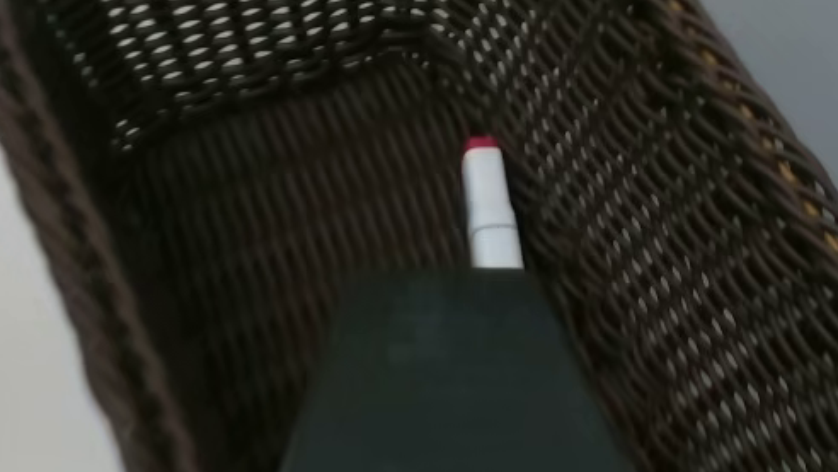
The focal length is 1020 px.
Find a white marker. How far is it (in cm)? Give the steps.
Location: (493, 224)
Opposite edges: (467, 207), (509, 201)
Span in the image = sqrt((509 - 467)**2 + (207 - 201)**2) = 42 px
Actual span ~ 1.5 cm
Distance = focal length * actual span / span in the image = 1020 * 1.5 / 42 = 36.4 cm
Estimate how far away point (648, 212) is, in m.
0.33
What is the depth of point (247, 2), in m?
0.34
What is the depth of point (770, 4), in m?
0.36
